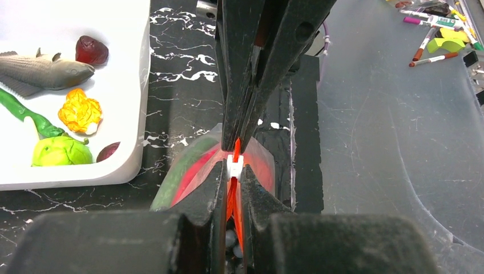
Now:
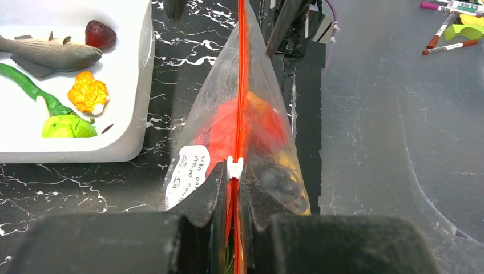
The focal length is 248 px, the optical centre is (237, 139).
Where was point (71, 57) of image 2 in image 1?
[62, 75]
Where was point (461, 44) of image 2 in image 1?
[443, 56]
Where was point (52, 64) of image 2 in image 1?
[40, 82]
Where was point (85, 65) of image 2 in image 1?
[76, 82]
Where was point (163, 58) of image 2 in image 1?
[158, 73]
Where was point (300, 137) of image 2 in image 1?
[300, 151]
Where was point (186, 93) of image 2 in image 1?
[183, 109]
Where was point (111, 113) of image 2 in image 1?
[105, 132]
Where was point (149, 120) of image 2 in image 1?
[146, 138]
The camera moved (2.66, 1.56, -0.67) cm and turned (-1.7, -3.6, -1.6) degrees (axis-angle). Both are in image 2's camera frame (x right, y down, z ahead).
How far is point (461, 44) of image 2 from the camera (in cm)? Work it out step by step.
In image 1: (443, 56)
Lens distortion: small
Without the rotation = (443, 56) rotated by (1.7, 3.6, 1.6) degrees = (476, 49)
Shift in x = 476 − 461 = 15 px
Pixels from centre = 476 − 237 = 239 px
Depth = (focal length × move right − pixels from centre × move ahead) ÷ shift = (248 × 2.66 − 239 × (-0.67)) ÷ 15 = (659.68 − (-160.13)) ÷ 15 = 819.81 ÷ 15 = 54.7 cm
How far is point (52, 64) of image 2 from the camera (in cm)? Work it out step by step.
In image 1: (40, 82)
Lens distortion: small
Without the rotation = (40, 82) rotated by (1.7, 3.6, 1.6) degrees = (65, 72)
Shift in x = 65 − 52 = 13 px
Pixels from centre = 65 − 237 = -172 px
Depth = (focal length × move right − pixels from centre × move ahead) ÷ shift = (248 × 2.66 − (-172) × (-0.67)) ÷ 13 = (659.68 − 115.24) ÷ 13 = 544.44 ÷ 13 = 41.9 cm
